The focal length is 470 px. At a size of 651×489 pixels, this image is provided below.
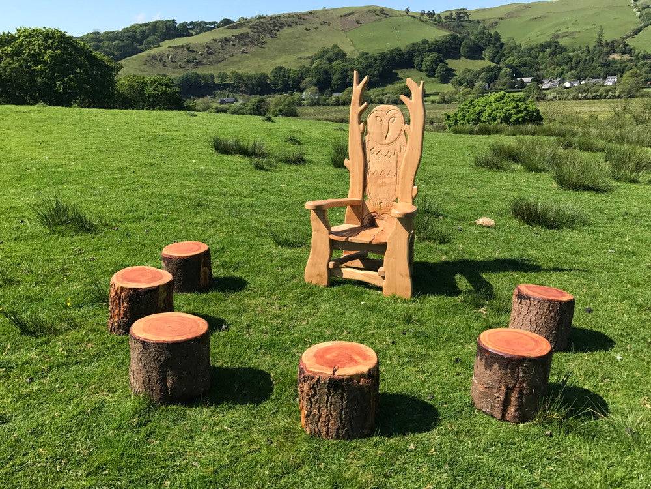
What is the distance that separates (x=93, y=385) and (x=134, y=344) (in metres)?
0.64

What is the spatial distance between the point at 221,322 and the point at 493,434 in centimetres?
279

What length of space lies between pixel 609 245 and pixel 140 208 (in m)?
7.73

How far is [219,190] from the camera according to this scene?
9.50 meters

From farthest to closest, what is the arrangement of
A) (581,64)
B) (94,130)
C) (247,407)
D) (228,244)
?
1. (581,64)
2. (94,130)
3. (228,244)
4. (247,407)

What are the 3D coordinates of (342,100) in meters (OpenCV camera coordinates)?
(2.52, -21.09, 68.69)

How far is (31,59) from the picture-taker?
3167 centimetres

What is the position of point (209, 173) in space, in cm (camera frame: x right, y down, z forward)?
(-266, -163, 1077)

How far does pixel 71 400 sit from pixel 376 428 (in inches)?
88.1

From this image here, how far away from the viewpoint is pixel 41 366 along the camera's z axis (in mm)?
3861

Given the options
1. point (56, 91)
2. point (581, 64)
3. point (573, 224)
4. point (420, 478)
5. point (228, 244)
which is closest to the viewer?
point (420, 478)

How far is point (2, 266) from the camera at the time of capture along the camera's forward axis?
5742mm

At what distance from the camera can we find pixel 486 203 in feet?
31.6

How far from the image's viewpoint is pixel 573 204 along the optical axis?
9.36 m

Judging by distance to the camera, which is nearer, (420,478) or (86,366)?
(420,478)

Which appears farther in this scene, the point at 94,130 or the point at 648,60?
the point at 648,60

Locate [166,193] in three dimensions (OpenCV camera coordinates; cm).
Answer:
(-304, -98, 901)

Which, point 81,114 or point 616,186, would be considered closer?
point 616,186

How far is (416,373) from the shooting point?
3.96 metres

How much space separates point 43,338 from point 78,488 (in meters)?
2.02

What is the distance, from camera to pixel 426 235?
7.54 m

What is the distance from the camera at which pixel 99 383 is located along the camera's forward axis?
12.1 ft

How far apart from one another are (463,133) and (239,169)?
12.3 meters
